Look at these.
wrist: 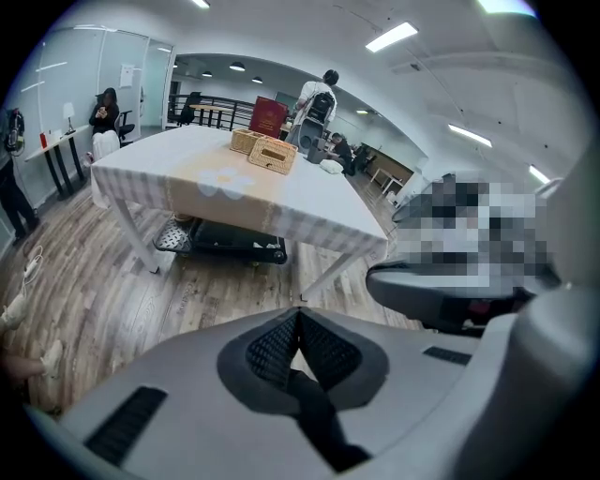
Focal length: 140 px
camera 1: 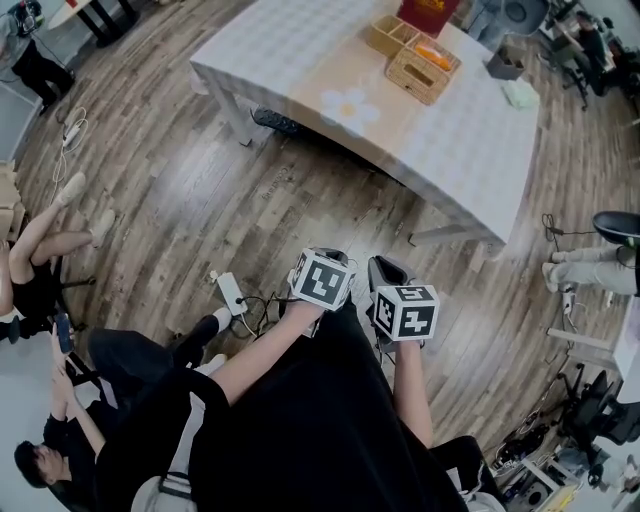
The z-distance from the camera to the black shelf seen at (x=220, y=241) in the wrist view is 0.816 m.
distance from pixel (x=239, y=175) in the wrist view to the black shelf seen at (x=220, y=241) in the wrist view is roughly 0.557 m
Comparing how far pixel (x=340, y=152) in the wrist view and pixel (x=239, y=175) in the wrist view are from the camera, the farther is pixel (x=340, y=152) in the wrist view.
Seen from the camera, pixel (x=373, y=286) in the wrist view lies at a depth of 0.098 m.
